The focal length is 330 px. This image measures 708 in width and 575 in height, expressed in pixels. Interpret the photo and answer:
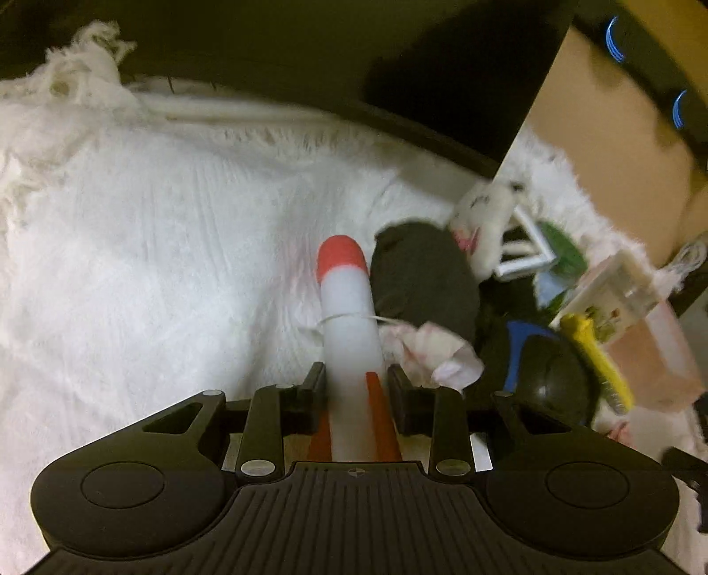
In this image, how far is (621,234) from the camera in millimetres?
407

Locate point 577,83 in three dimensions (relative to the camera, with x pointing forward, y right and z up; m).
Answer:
(0.285, 0.281, 0.267)

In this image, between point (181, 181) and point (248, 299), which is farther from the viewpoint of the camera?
point (181, 181)

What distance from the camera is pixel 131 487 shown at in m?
0.045

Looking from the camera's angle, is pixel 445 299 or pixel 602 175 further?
pixel 602 175

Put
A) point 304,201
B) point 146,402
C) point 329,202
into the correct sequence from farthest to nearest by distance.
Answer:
point 329,202
point 304,201
point 146,402

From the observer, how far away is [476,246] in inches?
9.65

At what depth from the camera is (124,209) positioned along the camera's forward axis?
0.159 meters

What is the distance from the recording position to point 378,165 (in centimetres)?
30.5

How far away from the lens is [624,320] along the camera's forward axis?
0.822 ft

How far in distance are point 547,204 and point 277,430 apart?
389 mm

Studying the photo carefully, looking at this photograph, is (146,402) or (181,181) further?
(181,181)

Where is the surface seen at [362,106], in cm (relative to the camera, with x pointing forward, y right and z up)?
(24.1, 0.5, 15.3)

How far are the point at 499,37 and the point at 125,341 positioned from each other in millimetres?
321

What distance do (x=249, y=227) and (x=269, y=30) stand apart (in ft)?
0.583

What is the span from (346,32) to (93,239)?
0.232 meters

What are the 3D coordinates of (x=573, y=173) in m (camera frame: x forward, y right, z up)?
(0.344, 0.284, 0.157)

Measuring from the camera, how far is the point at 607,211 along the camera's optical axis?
0.389m

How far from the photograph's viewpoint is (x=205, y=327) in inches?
5.81

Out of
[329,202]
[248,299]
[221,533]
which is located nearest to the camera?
[221,533]

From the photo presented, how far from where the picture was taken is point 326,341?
0.153m

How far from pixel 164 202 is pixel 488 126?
0.818 ft

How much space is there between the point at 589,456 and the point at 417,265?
0.146m
